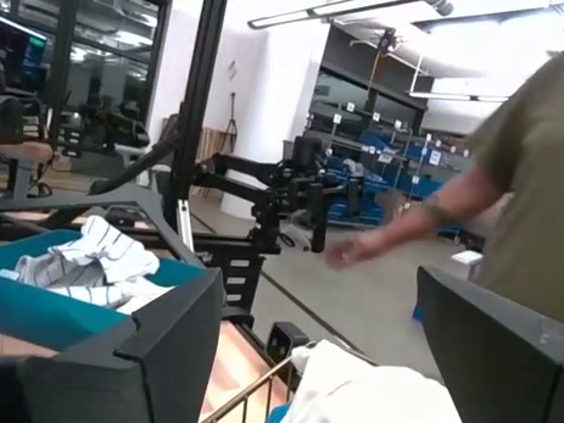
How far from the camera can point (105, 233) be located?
20.35 inches

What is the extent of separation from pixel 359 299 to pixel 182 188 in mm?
2748

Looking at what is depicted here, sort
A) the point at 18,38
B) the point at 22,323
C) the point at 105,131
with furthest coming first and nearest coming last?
the point at 18,38 > the point at 105,131 > the point at 22,323

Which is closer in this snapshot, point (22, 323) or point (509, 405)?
point (509, 405)

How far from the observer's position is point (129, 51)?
464.4 centimetres

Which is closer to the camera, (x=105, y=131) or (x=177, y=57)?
(x=105, y=131)

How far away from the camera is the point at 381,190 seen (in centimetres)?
561.9

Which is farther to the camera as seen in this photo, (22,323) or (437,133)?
(437,133)

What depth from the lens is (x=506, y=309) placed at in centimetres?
7.7

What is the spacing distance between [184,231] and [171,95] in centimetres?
447.7

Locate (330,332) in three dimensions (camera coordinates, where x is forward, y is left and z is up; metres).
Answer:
(2.587, -0.322, -0.796)

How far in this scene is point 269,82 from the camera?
4756 mm

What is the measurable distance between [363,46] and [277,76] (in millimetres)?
1386

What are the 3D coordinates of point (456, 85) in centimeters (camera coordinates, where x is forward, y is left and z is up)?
(519.9, -231.4, 166.7)

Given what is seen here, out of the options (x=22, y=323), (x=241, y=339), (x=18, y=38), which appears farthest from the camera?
(x=18, y=38)

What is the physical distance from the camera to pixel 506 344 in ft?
0.228

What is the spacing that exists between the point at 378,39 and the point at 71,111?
4.285 meters

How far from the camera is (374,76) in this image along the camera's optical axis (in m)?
5.338

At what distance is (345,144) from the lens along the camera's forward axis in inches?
213.29

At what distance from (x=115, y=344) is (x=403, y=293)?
3934 millimetres

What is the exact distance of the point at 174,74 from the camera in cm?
481.7

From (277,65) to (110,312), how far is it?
4.696m

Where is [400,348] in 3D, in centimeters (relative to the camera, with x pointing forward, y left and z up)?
(255.6, -77.5, -89.5)
